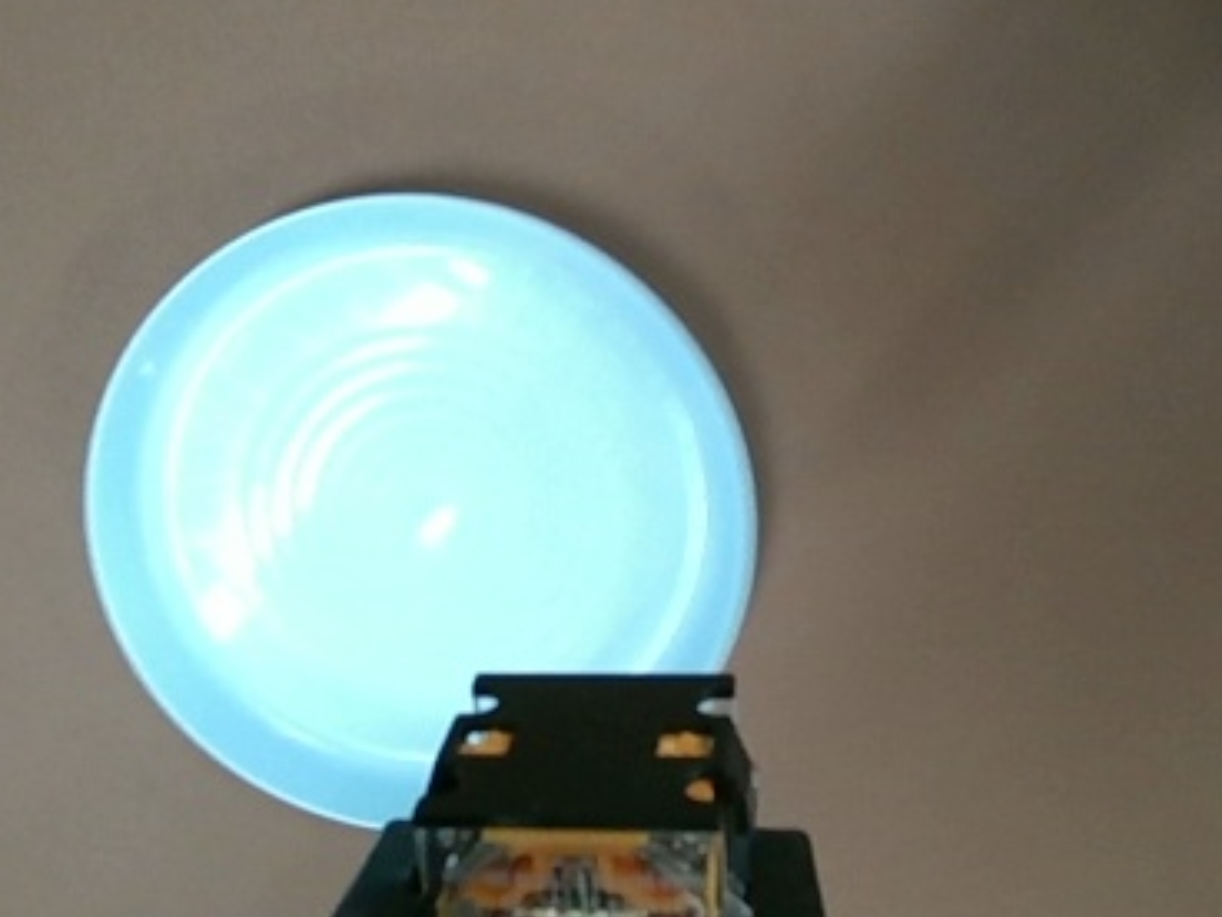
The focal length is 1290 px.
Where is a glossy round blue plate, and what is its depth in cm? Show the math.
Position in the image: (413, 443)
Opposite edges: (115, 624), (694, 350)
Size in the image = sqrt((694 - 115)^2 + (624 - 350)^2) = 641 px
Actual size ≈ 18.1 cm
Distance = focal length * actual size / size in the image = 1290 * 18.1 / 641 = 36.4 cm
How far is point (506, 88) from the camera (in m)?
0.347
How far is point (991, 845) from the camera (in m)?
0.402
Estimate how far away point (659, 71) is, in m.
0.346
